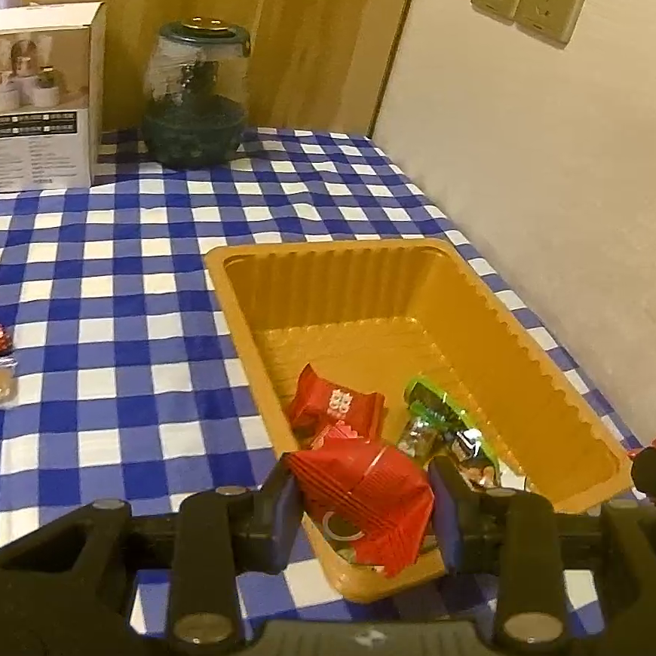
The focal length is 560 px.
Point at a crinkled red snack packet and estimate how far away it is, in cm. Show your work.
Pixel: (318, 402)
Edge pixels: (294, 395), (382, 424)
Apparent span = √((382 - 294)² + (424 - 395)²) = 93 px
True span ≈ 6.5 cm
Depth = focal length × true span / apparent span = 560 × 6.5 / 93 = 39.1 cm
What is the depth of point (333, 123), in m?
0.785
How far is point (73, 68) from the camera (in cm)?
45.4
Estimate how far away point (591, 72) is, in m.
0.452
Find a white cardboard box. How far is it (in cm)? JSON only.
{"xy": [34, 59], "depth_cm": 42.9}
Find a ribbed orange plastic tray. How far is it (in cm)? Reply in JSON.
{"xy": [377, 314], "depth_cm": 48.5}
